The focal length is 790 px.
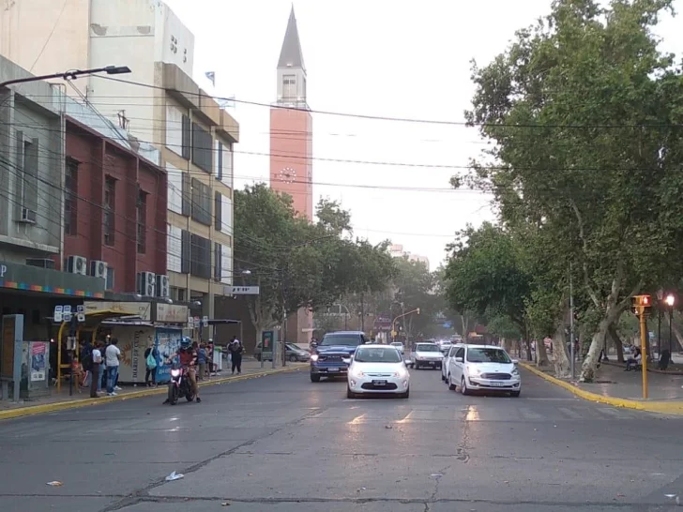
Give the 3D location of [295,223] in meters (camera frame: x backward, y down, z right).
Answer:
(-63.31, -2.59, -3.64)

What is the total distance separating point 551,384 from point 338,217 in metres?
37.3

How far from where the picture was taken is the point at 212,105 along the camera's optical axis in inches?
1898

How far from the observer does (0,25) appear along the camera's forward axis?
42750mm

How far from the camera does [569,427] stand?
15336 mm

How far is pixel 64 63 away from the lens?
42969mm

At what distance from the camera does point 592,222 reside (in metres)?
29.1

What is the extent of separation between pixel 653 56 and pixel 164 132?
25935 mm

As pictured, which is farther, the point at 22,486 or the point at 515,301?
the point at 515,301

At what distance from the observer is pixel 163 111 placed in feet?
140

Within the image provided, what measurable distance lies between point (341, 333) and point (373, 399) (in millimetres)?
11591

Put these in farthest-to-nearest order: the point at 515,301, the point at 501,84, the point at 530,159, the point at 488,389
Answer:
the point at 515,301, the point at 501,84, the point at 530,159, the point at 488,389

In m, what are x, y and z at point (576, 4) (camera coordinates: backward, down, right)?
(-31.45, -10.00, 9.33)

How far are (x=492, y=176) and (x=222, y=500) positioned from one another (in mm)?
30117

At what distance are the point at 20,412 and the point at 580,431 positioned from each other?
43.5ft

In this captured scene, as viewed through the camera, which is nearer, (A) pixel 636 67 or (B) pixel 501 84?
(A) pixel 636 67

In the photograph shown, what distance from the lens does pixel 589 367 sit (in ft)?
98.9

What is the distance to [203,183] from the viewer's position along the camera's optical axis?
156ft

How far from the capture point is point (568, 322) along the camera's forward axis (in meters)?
38.8

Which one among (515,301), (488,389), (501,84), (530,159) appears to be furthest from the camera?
(515,301)

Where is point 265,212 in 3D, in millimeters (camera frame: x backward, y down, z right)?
(-60094, -3309, -5728)

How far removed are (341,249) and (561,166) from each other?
1485 inches

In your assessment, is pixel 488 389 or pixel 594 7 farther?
pixel 594 7
